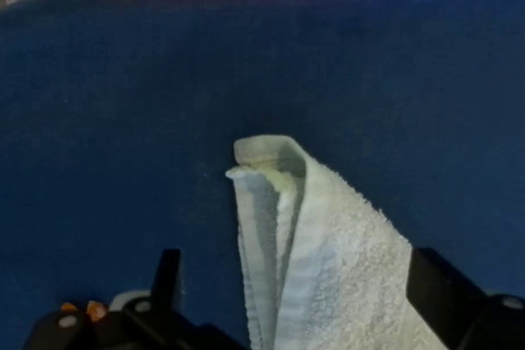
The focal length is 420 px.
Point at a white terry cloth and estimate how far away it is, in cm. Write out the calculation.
Location: (348, 277)
Edge pixels: (241, 268), (410, 244)
Apparent size = √((410 - 241)² + (268 - 244)²) = 171 px
Physical size ≈ 9.0 cm
Depth = focal length · physical size / apparent size = 420 · 9.0 / 171 = 22.1 cm
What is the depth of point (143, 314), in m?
0.11
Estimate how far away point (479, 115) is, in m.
0.21
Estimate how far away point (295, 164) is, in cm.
21.8
